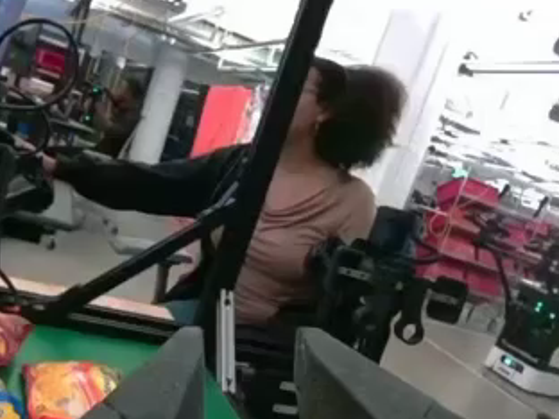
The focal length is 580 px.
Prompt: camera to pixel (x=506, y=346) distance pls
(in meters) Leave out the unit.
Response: 4.195

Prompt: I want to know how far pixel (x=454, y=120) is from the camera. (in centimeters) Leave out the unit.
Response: 466.6

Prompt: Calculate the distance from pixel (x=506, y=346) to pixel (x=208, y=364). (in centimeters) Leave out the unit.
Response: 385.0

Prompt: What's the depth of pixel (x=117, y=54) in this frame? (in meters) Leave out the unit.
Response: 4.867

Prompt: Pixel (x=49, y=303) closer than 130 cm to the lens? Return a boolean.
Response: True

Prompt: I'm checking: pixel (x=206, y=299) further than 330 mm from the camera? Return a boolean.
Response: True

